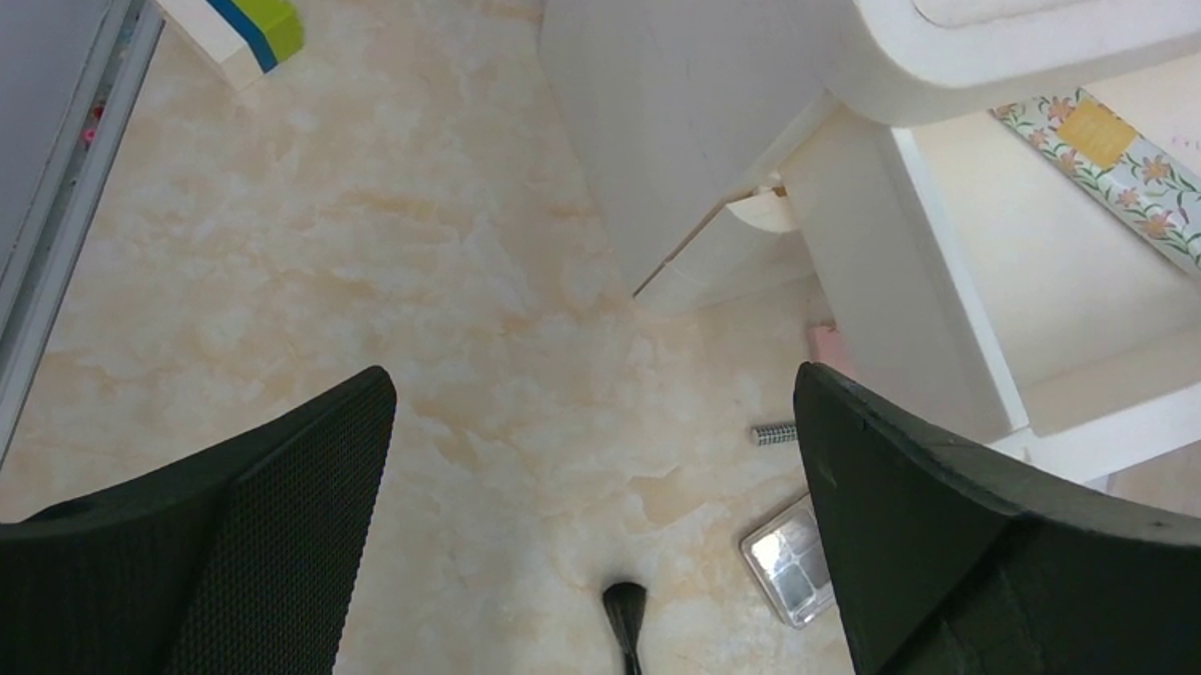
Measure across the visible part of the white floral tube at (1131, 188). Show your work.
Physical size ≈ 3.0 cm
Opposite edges: (1114, 211), (1163, 150)
Size in pixels = √((1163 - 1114)² + (211 - 150)²) = 78 px
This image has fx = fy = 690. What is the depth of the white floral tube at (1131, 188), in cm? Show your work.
Distance = focal length · physical size / size in pixels = 690 · 3.0 / 78 = 26.5 cm
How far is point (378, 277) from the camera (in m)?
0.377
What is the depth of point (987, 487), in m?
0.081
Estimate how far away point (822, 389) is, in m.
0.131
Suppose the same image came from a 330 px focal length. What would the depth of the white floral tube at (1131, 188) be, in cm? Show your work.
Distance = focal length · physical size / size in pixels = 330 · 3.0 / 78 = 12.7 cm
